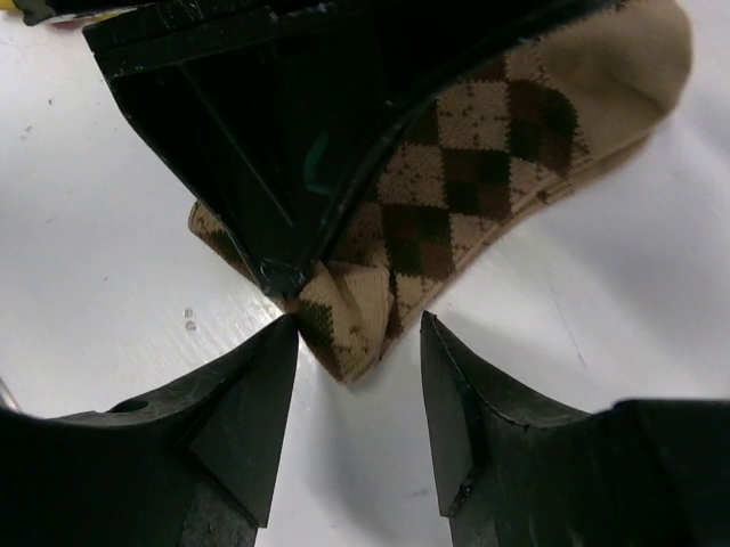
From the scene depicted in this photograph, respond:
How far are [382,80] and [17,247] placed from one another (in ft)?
0.631

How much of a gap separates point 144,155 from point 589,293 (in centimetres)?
18.1

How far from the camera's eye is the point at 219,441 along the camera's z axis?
0.077m

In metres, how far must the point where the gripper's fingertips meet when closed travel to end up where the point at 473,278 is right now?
0.045

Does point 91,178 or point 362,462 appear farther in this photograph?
point 91,178

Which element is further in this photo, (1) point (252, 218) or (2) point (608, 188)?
(2) point (608, 188)

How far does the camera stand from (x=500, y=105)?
157mm

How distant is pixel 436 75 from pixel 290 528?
0.160m

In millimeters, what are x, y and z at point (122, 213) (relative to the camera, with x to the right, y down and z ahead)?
(-104, -24, 184)

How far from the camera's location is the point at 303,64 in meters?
0.089

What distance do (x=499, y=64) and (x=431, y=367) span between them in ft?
0.364

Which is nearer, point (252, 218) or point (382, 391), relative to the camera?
point (252, 218)

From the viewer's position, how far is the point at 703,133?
15.1cm

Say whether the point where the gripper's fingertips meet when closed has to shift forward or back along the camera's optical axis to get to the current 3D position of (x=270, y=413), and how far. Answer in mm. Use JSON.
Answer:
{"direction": "back", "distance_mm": 37}

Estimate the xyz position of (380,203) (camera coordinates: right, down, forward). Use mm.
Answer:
(2, -24, 158)

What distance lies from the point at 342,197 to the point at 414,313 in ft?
0.212

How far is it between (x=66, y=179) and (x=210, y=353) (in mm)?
100

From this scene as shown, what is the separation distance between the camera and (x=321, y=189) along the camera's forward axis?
0.110 metres

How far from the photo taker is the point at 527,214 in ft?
0.518

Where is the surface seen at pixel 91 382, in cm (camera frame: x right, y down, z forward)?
(-11.5, 4.5, 18.0)

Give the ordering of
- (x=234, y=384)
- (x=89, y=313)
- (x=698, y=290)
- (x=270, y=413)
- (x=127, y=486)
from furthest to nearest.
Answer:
(x=89, y=313) > (x=698, y=290) > (x=270, y=413) > (x=234, y=384) > (x=127, y=486)

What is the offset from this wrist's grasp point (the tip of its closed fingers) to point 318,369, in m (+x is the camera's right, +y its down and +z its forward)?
(-0.015, 0.018, 0.017)

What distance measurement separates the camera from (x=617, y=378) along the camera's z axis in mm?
150

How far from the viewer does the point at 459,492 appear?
0.080 meters

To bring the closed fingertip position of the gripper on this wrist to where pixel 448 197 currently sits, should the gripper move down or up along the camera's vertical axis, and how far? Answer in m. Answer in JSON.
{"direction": "up", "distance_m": 0.044}

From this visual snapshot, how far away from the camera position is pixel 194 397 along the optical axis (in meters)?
0.082

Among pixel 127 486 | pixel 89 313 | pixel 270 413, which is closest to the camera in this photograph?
pixel 127 486
